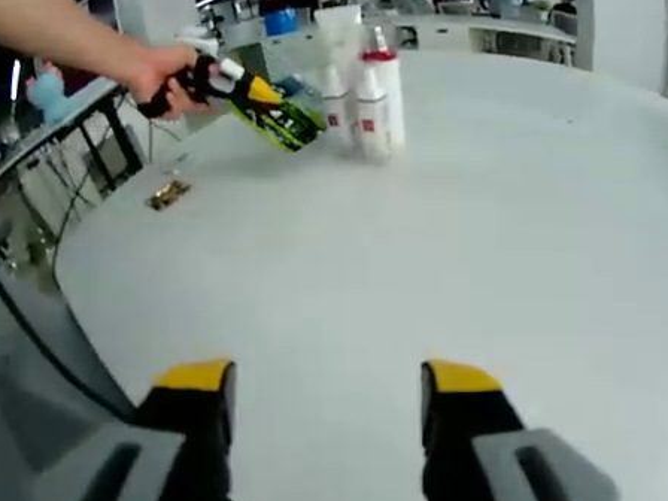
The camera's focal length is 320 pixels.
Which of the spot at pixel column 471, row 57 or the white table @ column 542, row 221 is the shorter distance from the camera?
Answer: The white table @ column 542, row 221
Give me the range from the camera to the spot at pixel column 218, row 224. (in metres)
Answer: Approx. 0.324 m
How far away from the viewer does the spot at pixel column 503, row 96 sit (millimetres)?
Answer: Approx. 484 mm
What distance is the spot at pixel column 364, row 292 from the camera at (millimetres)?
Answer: Approx. 231 mm
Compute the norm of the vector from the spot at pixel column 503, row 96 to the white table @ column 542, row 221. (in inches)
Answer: Approx. 15.0 in
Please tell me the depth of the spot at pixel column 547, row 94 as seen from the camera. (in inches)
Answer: Approx. 19.1 in
